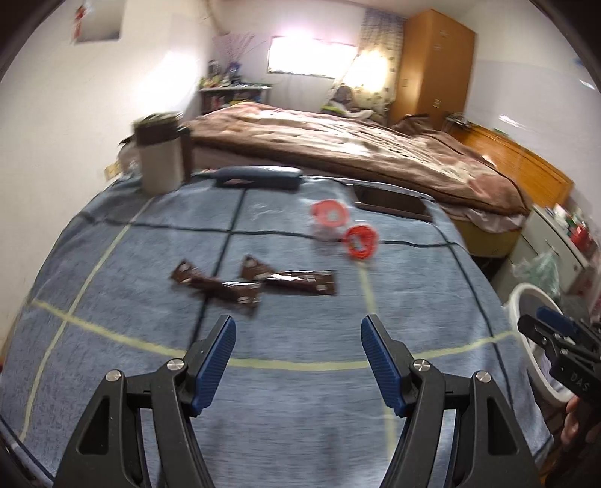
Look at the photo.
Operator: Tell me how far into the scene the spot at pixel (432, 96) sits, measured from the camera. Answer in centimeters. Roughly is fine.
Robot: 144 cm, roughly.
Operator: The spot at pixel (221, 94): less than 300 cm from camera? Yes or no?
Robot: Yes
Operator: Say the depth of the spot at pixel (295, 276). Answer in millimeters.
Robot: Around 221 mm.
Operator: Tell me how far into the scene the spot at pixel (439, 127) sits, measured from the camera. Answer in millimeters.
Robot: About 1617 mm from the camera.
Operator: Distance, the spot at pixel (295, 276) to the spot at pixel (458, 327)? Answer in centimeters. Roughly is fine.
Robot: Approximately 18 cm.
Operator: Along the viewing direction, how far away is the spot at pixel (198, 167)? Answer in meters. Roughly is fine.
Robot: Estimated at 0.63 m.
